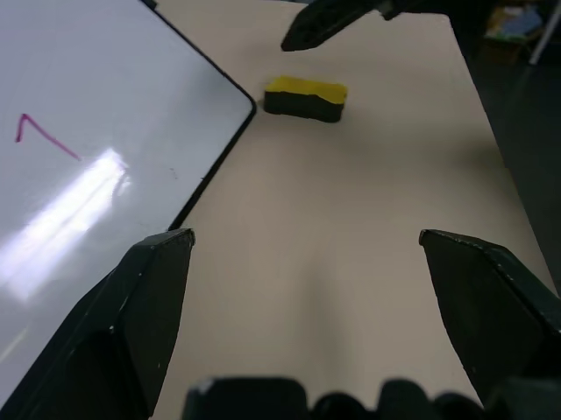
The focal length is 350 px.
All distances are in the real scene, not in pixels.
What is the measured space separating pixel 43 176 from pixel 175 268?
0.105 m

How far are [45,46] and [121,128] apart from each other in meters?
0.058

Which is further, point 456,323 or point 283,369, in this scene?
point 283,369

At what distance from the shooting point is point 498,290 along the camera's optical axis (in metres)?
0.068

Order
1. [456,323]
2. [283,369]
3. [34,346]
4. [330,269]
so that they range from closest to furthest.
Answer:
[456,323] → [34,346] → [283,369] → [330,269]

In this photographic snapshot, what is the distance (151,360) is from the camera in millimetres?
68

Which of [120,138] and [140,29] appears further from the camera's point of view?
[140,29]

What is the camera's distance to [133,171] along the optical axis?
178mm

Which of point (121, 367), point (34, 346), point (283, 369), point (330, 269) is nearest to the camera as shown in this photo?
point (121, 367)

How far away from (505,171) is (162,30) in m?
0.278

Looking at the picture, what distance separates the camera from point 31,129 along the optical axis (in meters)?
0.156

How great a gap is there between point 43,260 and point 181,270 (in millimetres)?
82

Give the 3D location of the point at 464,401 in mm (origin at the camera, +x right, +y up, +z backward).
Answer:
(29, -30, -53)

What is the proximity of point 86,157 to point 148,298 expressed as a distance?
0.127 m

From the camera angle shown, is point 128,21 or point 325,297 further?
point 128,21

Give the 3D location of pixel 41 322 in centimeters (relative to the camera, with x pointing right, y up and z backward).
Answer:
(-8.9, -4.2, -12.6)

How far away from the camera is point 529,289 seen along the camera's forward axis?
6.4cm

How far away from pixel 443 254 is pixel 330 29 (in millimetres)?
211

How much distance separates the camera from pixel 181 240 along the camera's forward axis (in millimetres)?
92

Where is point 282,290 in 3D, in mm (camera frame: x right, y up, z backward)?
(1, -41, -180)

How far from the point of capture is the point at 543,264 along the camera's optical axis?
0.203 meters

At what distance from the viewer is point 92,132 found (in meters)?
0.174

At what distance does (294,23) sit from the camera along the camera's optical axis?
255 millimetres
